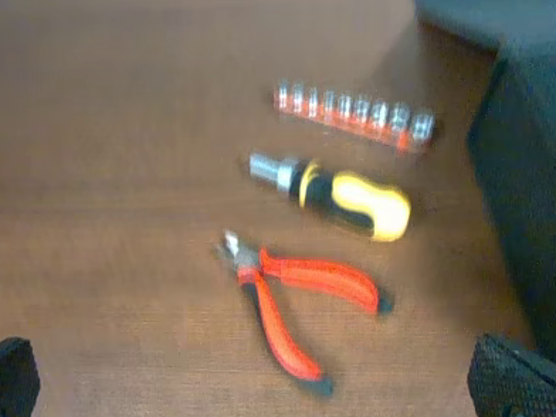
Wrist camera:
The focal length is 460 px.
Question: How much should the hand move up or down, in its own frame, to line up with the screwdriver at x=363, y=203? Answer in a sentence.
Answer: The up/down offset of the screwdriver at x=363, y=203 from the tool axis, in the end effector's frame, is 5.1 cm down.

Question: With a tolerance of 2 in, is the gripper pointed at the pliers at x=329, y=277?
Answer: No.

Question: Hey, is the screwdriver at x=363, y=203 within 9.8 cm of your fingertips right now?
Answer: No.

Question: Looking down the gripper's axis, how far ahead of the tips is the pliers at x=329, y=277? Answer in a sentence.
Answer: The fingertips would come level with the pliers at x=329, y=277 after a forward move of 14.9 cm.

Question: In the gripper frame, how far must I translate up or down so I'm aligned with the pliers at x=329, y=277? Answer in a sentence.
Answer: The up/down offset of the pliers at x=329, y=277 from the tool axis, in the gripper frame, is 8.6 cm down.

